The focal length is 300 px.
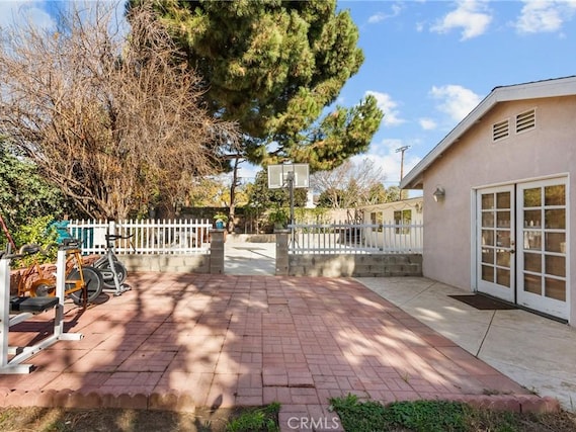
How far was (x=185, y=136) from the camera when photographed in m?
8.41

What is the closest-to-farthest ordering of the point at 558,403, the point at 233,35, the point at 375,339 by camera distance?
the point at 558,403 → the point at 375,339 → the point at 233,35

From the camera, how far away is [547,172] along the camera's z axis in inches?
191

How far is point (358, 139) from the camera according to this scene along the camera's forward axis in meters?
13.1

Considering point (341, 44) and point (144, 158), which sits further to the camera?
point (341, 44)

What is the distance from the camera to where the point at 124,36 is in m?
7.25

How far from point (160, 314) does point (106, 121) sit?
535 centimetres

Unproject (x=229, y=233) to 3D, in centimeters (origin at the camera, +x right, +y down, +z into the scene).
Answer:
(-376, 109, 1907)

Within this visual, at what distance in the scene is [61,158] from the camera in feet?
23.1

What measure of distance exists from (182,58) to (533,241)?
957cm

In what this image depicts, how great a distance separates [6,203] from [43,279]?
316 cm

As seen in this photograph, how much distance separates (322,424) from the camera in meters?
2.18

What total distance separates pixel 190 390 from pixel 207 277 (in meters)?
4.81

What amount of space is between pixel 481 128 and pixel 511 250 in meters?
2.46

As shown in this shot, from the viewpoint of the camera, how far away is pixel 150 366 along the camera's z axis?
2.85m

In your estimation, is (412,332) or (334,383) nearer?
(334,383)

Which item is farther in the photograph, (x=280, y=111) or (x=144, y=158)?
(x=280, y=111)

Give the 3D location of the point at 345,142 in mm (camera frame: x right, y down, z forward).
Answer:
(2497, -3227, 13300)

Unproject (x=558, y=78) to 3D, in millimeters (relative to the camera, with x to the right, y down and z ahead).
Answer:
(3864, -1974, 4499)

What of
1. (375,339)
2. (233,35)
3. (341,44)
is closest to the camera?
(375,339)

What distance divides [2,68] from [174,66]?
3767 millimetres

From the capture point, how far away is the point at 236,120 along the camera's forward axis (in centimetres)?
1024

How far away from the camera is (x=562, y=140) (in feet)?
15.2
